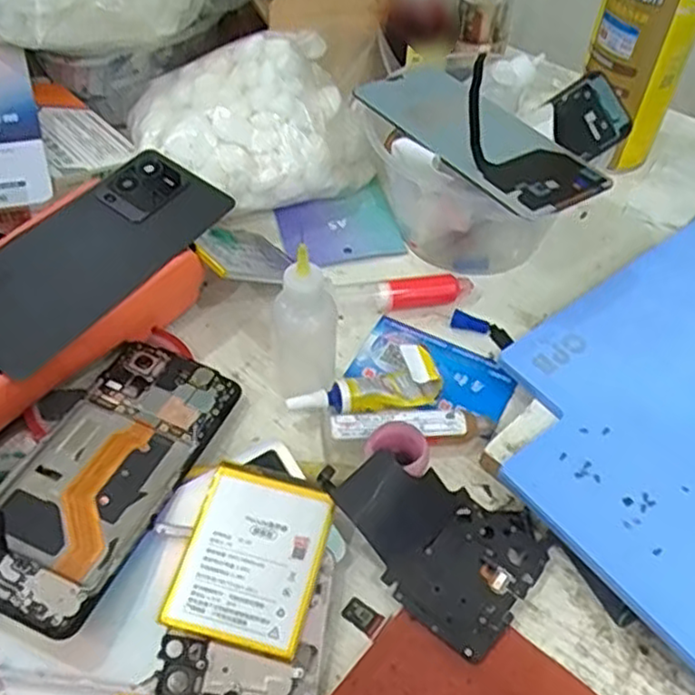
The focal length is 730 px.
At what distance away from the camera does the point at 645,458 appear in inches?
14.22

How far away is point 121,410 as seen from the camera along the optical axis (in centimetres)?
38.0

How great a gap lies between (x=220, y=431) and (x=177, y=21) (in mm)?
277

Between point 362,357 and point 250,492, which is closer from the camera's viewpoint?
point 250,492

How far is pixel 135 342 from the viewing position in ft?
1.348

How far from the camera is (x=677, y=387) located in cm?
39.0

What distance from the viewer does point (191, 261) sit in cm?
40.6

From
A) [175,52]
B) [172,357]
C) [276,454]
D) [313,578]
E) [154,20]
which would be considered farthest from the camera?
[175,52]

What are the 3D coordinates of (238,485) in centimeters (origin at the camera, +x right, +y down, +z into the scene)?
(-5.3, 6.7, 35.4)

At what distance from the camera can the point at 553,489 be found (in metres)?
0.350

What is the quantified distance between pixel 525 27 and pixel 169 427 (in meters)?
0.588

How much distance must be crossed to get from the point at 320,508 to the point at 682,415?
193 mm

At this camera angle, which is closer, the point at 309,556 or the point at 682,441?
the point at 309,556

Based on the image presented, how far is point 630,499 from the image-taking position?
34.7 cm

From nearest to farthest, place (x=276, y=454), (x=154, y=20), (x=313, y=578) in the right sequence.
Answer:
1. (x=313, y=578)
2. (x=276, y=454)
3. (x=154, y=20)

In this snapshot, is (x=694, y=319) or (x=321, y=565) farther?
(x=694, y=319)

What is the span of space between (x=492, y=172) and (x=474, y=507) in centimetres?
17.8

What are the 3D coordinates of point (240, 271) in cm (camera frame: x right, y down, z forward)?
(-6.0, -4.3, 41.3)

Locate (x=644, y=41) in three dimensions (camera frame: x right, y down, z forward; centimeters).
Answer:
(18.9, -19.5, 46.6)

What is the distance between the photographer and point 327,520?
1.132 feet

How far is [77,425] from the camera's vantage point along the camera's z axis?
1.223ft

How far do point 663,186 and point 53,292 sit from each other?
427 mm

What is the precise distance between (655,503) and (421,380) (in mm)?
128
